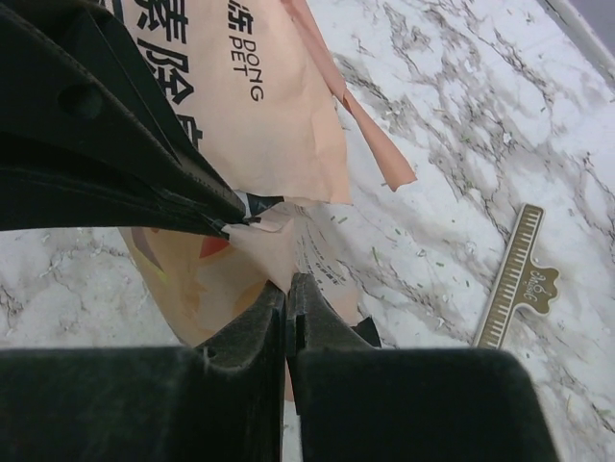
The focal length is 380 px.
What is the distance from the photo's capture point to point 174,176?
10.8 cm

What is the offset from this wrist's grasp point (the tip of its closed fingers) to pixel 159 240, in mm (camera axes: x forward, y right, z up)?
(41, -69, 15)

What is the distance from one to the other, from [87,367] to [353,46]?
40.6cm

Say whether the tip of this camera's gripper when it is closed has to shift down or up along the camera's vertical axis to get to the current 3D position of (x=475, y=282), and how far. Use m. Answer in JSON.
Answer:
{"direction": "down", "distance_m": 0.024}

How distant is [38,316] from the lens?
282 mm

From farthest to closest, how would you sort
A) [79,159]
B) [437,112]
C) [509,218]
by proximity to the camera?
1. [437,112]
2. [509,218]
3. [79,159]

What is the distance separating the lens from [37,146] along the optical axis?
0.259ft

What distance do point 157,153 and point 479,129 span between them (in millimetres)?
346

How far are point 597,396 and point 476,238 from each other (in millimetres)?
155

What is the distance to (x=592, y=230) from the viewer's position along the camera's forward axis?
0.344m

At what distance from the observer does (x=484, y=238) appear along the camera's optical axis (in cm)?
33.2

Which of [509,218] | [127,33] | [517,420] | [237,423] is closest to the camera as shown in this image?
[517,420]

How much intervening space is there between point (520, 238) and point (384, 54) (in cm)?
22.1

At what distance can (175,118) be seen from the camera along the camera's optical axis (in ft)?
0.429

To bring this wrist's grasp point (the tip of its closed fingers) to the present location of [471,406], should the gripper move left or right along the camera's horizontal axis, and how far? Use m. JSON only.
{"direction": "right", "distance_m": 0.020}

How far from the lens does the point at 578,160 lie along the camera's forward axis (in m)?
0.365

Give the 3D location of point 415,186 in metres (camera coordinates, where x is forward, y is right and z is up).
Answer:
(0.341, 0.096, 0.042)

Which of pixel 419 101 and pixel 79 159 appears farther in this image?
pixel 419 101

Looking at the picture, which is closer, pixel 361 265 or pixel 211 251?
pixel 211 251

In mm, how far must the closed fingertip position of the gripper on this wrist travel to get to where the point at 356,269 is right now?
171

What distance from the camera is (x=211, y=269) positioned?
0.569 ft

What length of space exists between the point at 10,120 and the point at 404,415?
0.260 ft

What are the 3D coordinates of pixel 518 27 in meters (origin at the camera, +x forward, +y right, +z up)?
(0.409, 0.229, 0.224)

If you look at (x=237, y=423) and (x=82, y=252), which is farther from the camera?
(x=82, y=252)

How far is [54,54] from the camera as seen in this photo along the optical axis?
0.208 ft

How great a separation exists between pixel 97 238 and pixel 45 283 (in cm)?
5.0

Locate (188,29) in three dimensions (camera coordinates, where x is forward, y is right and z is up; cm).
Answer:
(14.6, -4.7, 7.9)
